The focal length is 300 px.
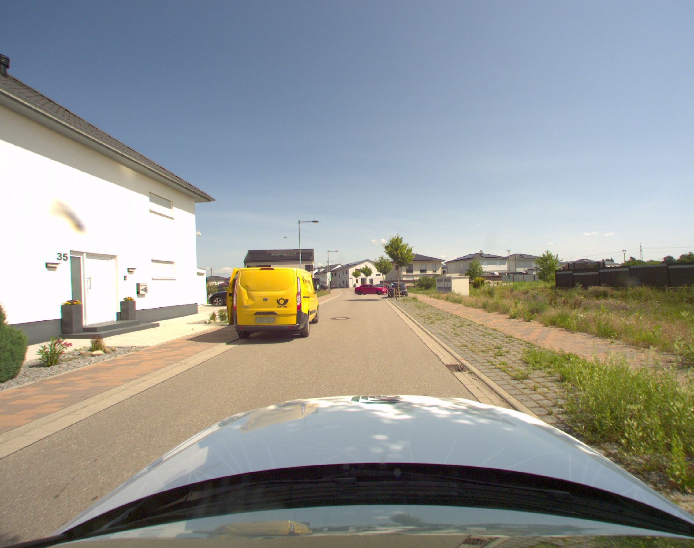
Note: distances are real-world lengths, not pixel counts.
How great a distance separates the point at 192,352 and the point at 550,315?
32.6 ft

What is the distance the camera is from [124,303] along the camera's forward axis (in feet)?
35.5

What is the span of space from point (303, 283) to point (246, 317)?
1715 millimetres

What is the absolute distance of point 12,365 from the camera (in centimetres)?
535

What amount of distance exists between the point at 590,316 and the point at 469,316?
13.0 feet

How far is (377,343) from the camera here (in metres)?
7.39

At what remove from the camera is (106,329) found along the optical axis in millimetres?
9442

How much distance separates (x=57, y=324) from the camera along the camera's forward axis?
8.78 meters

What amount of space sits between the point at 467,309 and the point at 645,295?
1756cm

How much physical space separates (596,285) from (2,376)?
109 ft

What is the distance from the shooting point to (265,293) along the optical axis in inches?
313

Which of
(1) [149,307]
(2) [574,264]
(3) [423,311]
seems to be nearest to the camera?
(1) [149,307]

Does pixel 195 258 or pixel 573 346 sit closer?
pixel 573 346

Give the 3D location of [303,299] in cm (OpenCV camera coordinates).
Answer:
(-114, 69, 819)

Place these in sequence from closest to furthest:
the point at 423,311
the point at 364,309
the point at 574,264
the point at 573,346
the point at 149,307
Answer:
the point at 573,346
the point at 149,307
the point at 423,311
the point at 364,309
the point at 574,264

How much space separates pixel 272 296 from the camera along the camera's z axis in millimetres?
7930

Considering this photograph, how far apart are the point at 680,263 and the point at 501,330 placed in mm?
23405

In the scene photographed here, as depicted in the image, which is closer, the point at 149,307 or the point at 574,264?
the point at 149,307

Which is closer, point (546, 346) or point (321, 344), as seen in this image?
point (546, 346)

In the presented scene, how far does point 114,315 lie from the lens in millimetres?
10716

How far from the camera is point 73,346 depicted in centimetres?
796

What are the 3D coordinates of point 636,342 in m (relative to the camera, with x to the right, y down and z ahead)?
(5.93, 1.37, 5.54)

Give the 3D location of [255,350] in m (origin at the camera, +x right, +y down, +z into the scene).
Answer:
(-2.10, 1.77, 7.05)
